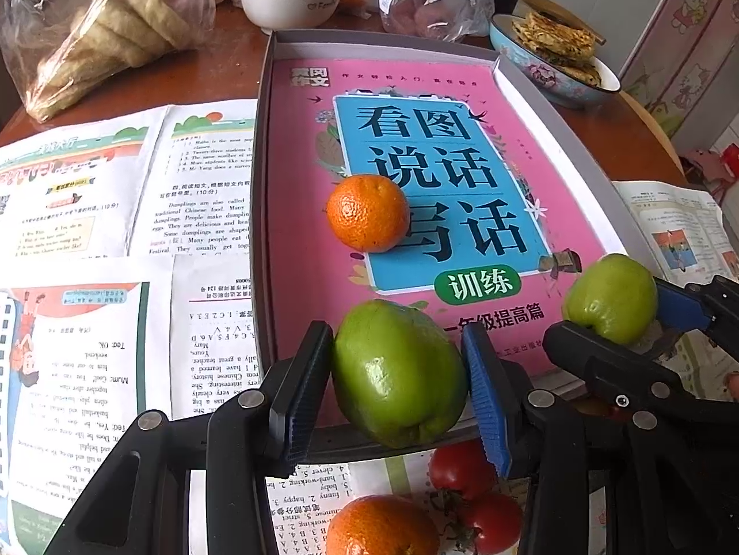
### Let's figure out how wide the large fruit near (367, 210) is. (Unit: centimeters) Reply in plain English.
Something like 4cm.

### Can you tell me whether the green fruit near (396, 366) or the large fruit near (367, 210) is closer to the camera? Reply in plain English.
The green fruit is in front.

